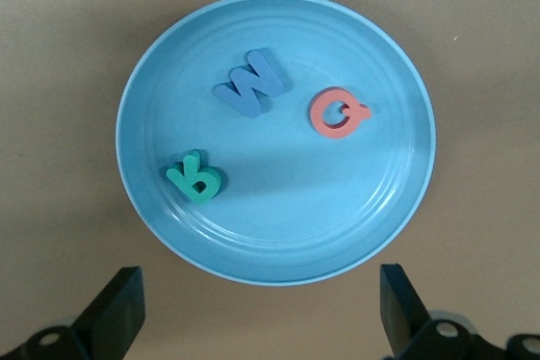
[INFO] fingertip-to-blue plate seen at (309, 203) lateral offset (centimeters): right: 2.6
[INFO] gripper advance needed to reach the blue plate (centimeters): 11.9
